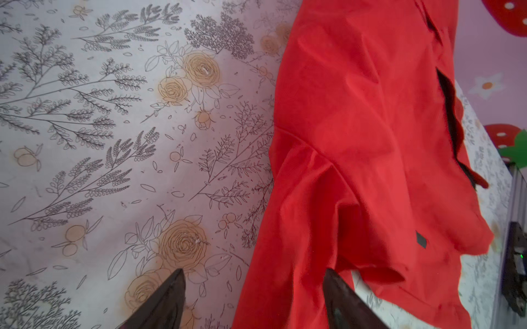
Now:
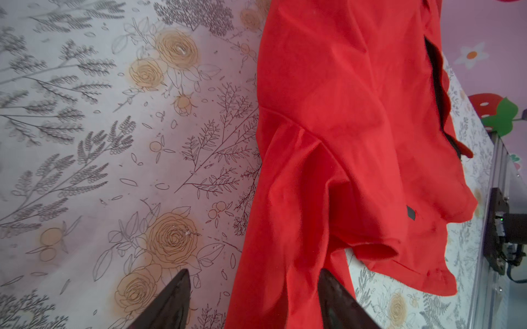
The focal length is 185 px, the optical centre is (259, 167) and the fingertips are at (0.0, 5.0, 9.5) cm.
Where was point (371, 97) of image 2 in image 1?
[382, 125]
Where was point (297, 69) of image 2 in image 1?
[312, 95]
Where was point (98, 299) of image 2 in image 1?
[110, 297]
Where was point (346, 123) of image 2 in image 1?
[357, 148]
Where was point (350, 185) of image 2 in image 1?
[359, 208]
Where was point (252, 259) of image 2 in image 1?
[259, 271]
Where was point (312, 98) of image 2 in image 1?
[325, 122]
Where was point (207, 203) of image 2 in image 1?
[217, 214]
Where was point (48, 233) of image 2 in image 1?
[72, 230]
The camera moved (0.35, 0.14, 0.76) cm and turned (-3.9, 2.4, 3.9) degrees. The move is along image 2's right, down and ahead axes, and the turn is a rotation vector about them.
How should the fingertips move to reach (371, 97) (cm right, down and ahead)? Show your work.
In image 1: (382, 125)
Lens distortion: small
Without the rotation = (382, 125) rotated by (3.9, -2.4, -3.9) degrees = (370, 105)
Disparity in y = 105 - 97 = 8 px, too small to triangulate
Depth by eye ~ 14.0 cm
Right of the camera ~ 8.6 cm
Down from the camera ~ -5.0 cm
Offset = (right, down, depth) - fingertips = (8.6, -5.0, 14.0) - (0.0, 5.0, 9.5) = (8.6, -10.0, 4.5) cm
Would the fingertips close on that exact spot? no
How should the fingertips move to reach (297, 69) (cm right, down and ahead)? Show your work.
In image 1: (312, 95)
Lens distortion: small
Without the rotation = (312, 95) rotated by (3.9, -2.4, -3.9) degrees = (300, 78)
Disparity in y = 78 - 69 = 9 px, too small to triangulate
Depth by eye ~ 14.3 cm
Right of the camera ~ 3.0 cm
Down from the camera ~ -7.2 cm
Offset = (right, down, depth) - fingertips = (3.0, -7.2, 14.3) - (0.0, 5.0, 9.5) = (3.0, -12.2, 4.8) cm
Would the fingertips close on that exact spot? no
